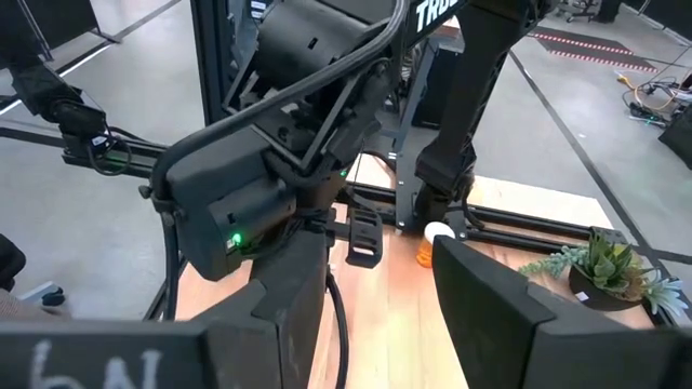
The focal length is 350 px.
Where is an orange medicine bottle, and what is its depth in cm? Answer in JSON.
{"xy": [424, 257], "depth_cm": 56.3}
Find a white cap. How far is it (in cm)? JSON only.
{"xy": [438, 226], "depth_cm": 54.5}
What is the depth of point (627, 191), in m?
2.209
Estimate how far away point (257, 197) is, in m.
0.196
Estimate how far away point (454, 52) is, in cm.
223.5
